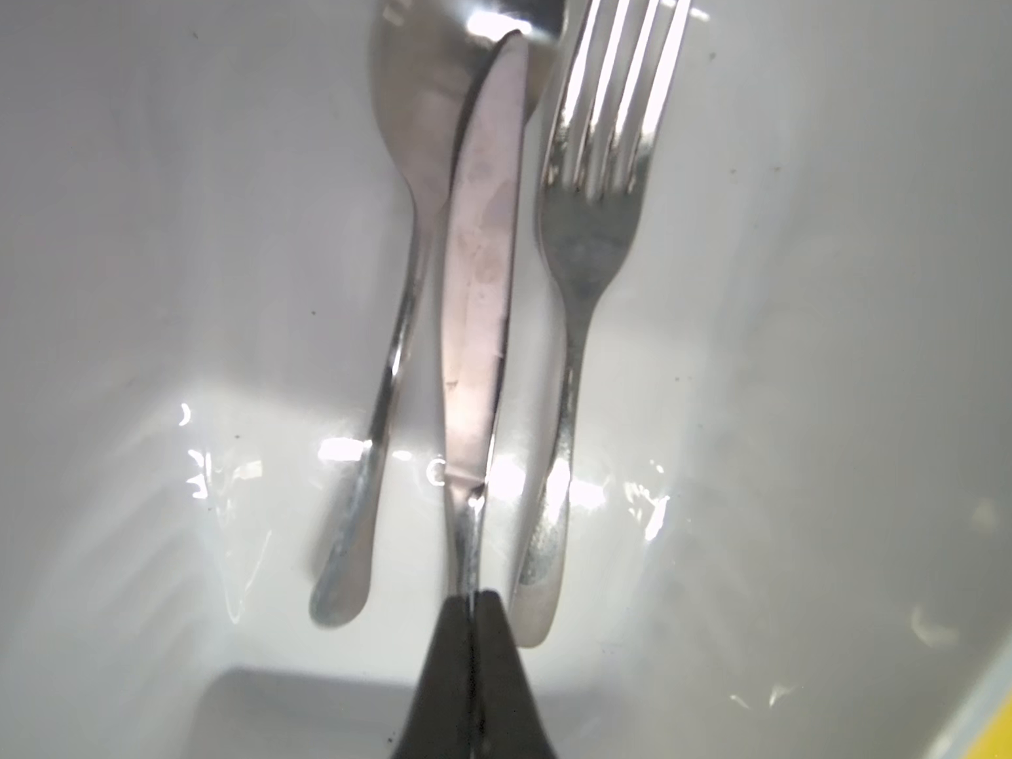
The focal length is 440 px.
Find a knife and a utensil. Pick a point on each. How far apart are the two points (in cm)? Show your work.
Knife: pixel (478, 233), depth ~ 9.1 cm
Utensil: pixel (439, 28), depth ~ 8.6 cm
Gap across the image ~ 3.6 cm
Depth gap = 9.1 - 8.6 = 0.5 cm
Straight-line distance = sqrt(gap across the image**2 + depth gap**2) = sqrt(3.6**2 + 0.5**2) = 3.6 cm
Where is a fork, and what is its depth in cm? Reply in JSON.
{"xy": [596, 162], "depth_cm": 9.9}
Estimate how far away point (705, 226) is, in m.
0.10
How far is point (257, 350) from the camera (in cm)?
11.0
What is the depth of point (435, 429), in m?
0.12
